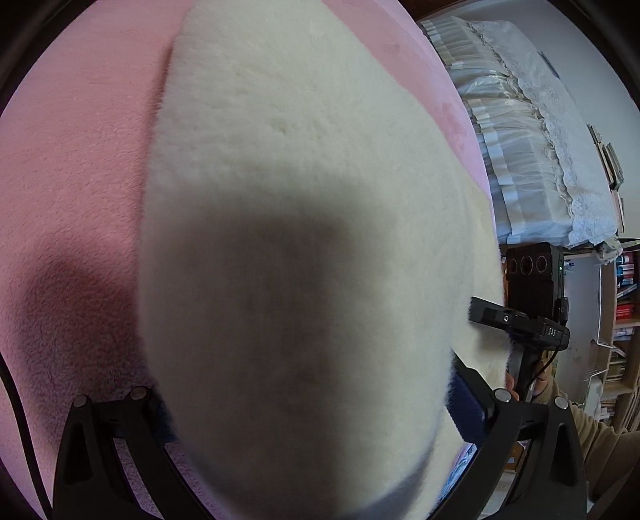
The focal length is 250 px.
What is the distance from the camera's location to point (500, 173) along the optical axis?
809mm

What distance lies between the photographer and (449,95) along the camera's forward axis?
1.182ft

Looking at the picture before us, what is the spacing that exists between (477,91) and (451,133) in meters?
1.03

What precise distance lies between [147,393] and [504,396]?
0.12 meters

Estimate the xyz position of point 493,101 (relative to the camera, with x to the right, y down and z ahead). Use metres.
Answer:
(0.827, -0.809, 0.731)

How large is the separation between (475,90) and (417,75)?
1026 mm

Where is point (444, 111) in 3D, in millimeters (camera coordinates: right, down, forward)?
(199, -254, 292)

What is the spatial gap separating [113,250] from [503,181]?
122.0cm

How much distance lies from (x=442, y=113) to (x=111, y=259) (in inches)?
16.33

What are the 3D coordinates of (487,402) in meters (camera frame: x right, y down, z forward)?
(0.057, 0.045, 0.060)

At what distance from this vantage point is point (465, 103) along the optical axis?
0.83 meters

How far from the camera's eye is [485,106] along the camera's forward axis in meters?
0.76

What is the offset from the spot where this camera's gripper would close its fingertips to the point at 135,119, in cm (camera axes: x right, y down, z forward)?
(-6.4, -8.8, -7.5)

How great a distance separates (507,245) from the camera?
0.94 m

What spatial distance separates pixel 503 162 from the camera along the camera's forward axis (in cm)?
78.6

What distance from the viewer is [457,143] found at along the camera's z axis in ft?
0.97

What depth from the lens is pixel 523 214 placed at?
0.77 metres

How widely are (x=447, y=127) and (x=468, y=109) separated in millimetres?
943

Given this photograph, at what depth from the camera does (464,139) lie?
34.0 cm
